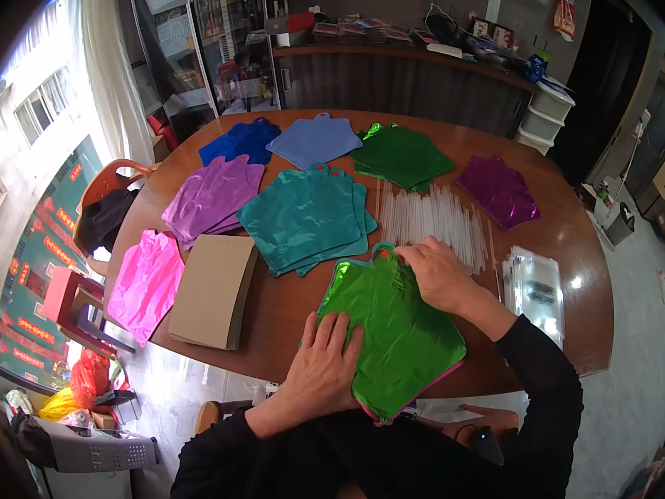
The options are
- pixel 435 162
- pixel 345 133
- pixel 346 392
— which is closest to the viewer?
pixel 346 392

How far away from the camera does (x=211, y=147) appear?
0.64 meters

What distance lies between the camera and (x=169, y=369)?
104.2 centimetres

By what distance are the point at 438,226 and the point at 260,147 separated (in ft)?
1.56

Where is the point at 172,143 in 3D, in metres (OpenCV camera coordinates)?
(-1.255, -0.822, 1.569)

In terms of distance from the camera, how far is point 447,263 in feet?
1.07

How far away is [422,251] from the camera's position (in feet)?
1.16

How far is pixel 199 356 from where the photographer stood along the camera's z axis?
34.5 centimetres

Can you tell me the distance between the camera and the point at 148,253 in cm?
44.9

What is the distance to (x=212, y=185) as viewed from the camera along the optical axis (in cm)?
54.5

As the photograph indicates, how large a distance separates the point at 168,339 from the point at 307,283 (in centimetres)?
27.1

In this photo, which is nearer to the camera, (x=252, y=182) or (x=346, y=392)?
(x=346, y=392)

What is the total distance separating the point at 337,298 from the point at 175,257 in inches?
13.07

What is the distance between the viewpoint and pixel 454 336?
13.70 inches

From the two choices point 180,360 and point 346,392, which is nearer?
point 346,392

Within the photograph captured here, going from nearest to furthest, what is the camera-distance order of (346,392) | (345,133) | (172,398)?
(346,392)
(345,133)
(172,398)

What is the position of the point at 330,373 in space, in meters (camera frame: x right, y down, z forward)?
(-0.005, 0.154, 0.290)

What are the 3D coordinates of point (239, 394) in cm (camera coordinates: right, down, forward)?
(-44.5, 66.8, 99.1)

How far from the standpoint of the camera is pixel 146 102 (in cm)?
113.1

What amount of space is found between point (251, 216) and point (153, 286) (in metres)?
0.25

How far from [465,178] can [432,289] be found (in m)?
0.35

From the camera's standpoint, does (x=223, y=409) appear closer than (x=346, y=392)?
No

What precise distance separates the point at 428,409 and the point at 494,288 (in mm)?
850
